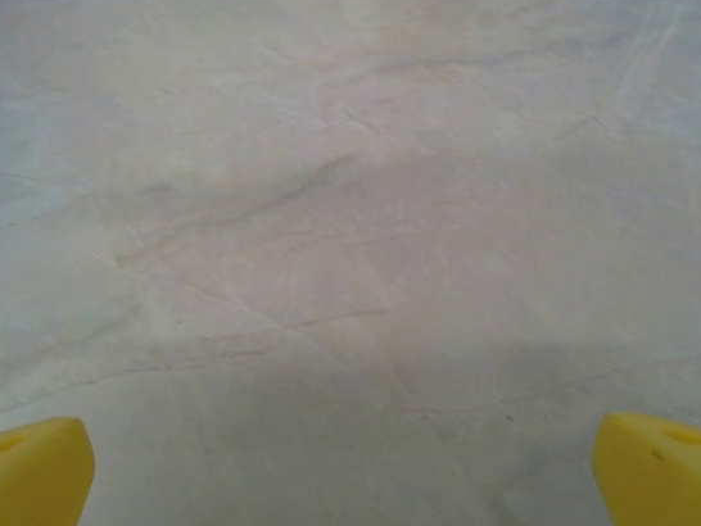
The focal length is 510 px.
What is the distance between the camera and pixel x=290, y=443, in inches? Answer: 5.5
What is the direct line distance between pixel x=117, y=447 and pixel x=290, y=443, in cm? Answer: 4.9
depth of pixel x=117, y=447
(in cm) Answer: 13.9
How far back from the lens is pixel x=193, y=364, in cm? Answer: 15.2
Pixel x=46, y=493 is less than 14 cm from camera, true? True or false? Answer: true
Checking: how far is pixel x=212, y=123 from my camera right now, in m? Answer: 0.213
